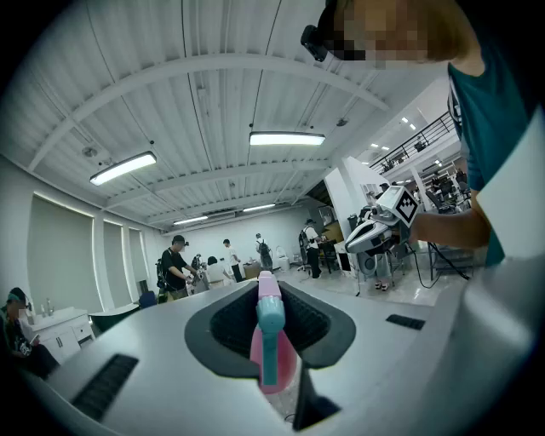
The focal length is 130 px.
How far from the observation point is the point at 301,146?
2.498 meters

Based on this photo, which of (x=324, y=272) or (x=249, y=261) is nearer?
(x=324, y=272)

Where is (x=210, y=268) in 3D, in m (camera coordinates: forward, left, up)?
(3.060, 1.589, -1.344)

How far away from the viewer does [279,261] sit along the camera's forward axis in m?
5.201

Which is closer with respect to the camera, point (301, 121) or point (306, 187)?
point (301, 121)

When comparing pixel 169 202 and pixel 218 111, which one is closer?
pixel 218 111

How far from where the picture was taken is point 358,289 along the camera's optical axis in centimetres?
203.5

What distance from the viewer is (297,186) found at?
4829 mm

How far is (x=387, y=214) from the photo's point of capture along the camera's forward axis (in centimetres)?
24.2

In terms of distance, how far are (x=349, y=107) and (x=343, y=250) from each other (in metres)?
2.911

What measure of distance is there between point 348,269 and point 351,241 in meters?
3.137

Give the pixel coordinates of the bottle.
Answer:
[273,361]

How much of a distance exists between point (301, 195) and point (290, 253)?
2497 millimetres

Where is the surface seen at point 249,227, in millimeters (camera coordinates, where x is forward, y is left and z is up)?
(5257, 927, -427)

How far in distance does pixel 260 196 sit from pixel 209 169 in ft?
7.668

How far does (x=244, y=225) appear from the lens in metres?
5.237

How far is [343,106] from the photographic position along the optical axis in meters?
1.556

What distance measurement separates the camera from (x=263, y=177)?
135.59 inches
